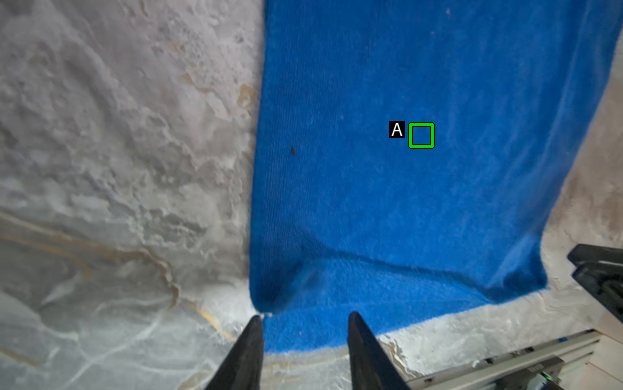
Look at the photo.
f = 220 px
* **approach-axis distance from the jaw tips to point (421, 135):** 6.6 cm.
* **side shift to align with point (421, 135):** 6.9 cm to the right.
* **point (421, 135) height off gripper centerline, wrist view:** 6.3 cm up.
